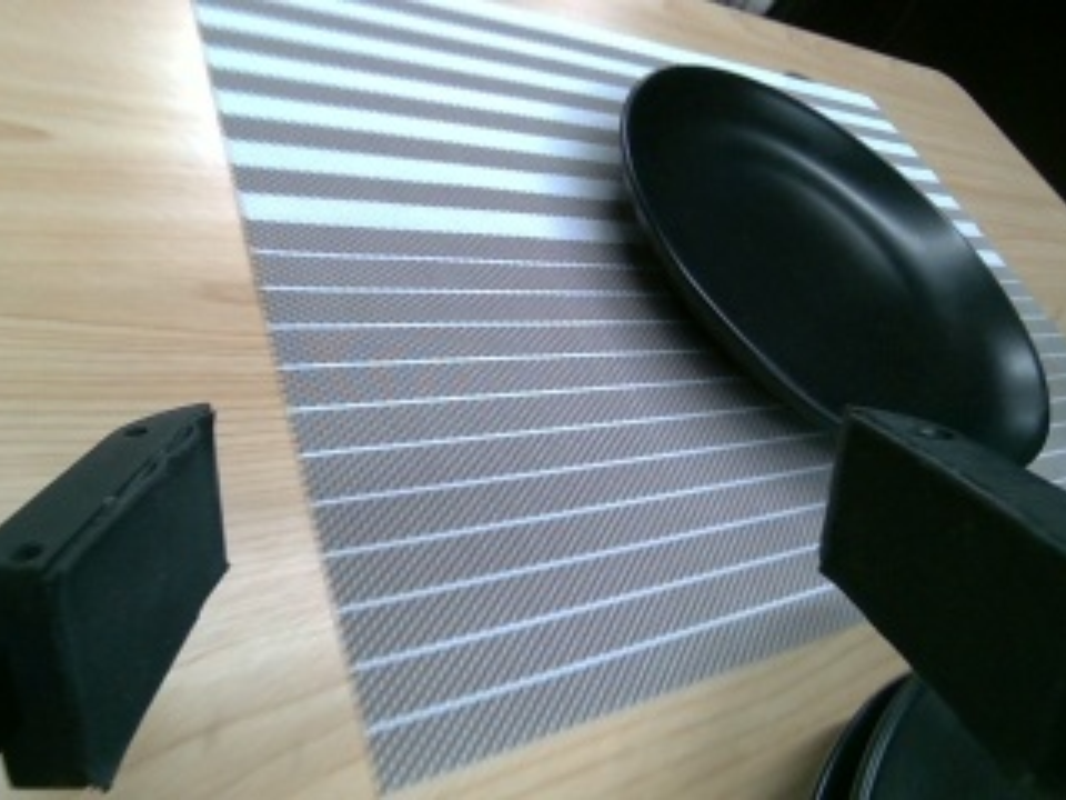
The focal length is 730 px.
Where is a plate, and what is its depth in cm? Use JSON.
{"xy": [834, 281], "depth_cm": 32.3}
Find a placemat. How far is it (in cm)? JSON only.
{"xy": [571, 488], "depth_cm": 20.5}
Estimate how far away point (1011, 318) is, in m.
0.324
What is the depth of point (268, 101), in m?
0.238
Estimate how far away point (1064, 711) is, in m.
0.065
